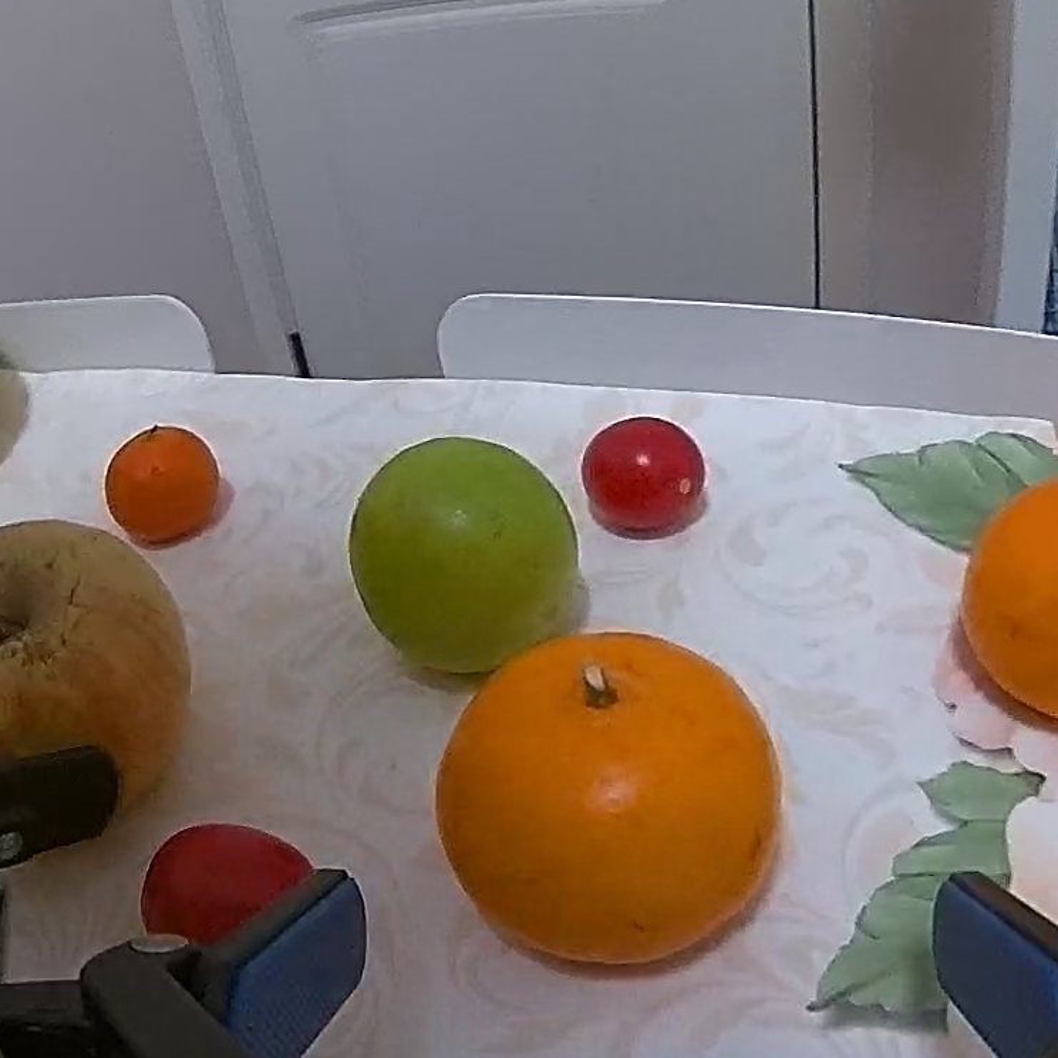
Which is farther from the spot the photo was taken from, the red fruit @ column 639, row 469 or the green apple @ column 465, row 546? red fruit
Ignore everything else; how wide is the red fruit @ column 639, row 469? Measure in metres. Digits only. 0.032
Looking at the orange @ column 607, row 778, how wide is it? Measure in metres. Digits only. 0.059
